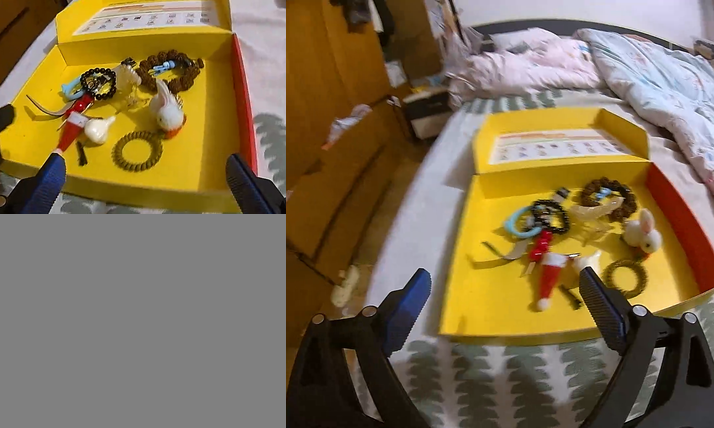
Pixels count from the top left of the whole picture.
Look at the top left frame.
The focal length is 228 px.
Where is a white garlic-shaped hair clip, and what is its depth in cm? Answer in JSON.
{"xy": [98, 131], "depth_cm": 26.4}
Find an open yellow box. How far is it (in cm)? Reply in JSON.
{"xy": [185, 164], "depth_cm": 23.9}
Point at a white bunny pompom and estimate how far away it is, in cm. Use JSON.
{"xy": [168, 110], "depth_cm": 24.3}
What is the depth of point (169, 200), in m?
0.190
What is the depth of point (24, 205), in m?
0.071
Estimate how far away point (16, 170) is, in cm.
24.5
